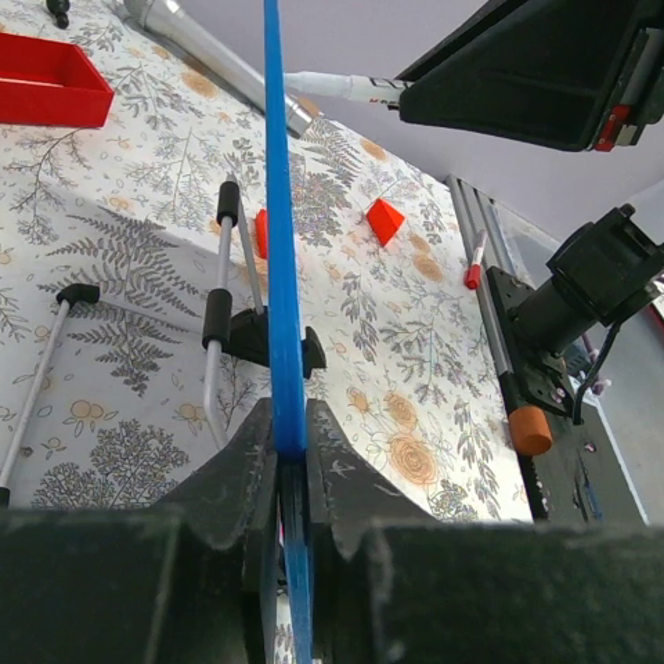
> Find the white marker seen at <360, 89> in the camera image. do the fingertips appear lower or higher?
lower
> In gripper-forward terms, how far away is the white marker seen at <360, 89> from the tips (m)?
approximately 0.156m
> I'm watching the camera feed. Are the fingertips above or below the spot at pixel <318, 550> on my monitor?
above
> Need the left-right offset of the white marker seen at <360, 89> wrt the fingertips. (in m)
right: 0.027m
